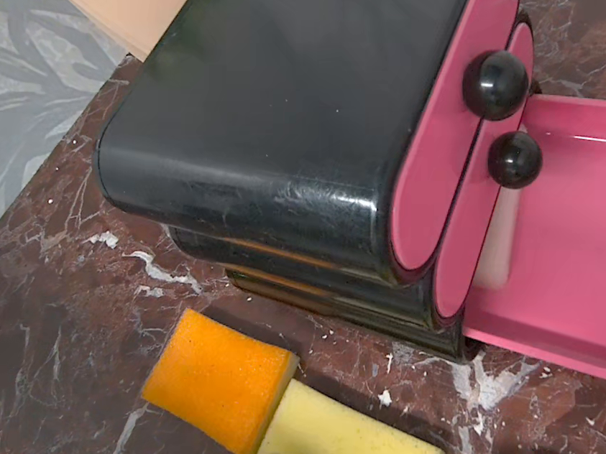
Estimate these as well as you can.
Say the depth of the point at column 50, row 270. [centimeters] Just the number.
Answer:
59.7
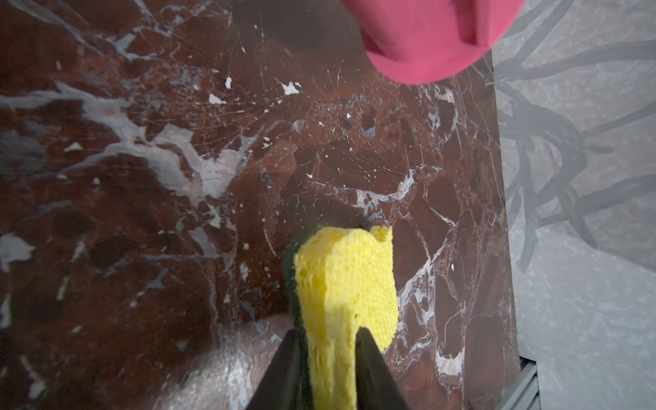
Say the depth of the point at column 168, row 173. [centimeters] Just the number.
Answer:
11.2
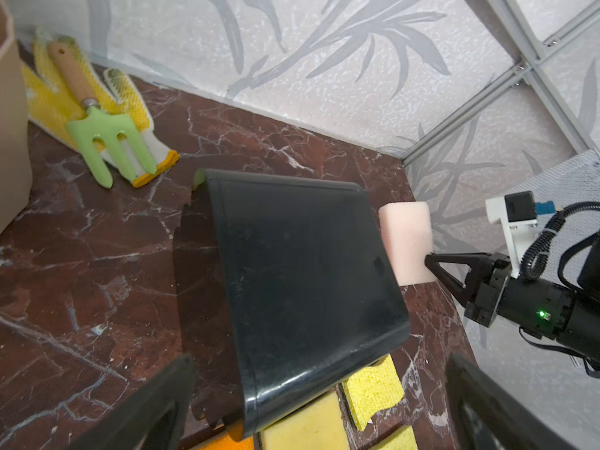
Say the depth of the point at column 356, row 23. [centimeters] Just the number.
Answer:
45.3
